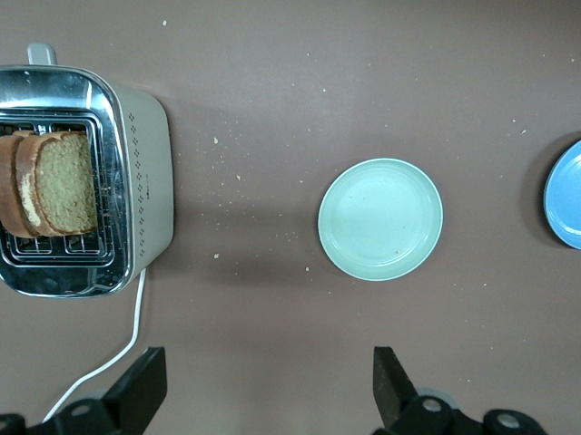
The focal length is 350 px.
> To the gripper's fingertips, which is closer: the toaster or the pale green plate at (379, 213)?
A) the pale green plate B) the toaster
B
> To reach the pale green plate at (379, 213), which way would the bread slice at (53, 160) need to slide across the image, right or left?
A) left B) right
B
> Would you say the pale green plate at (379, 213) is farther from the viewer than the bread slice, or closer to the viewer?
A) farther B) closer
A
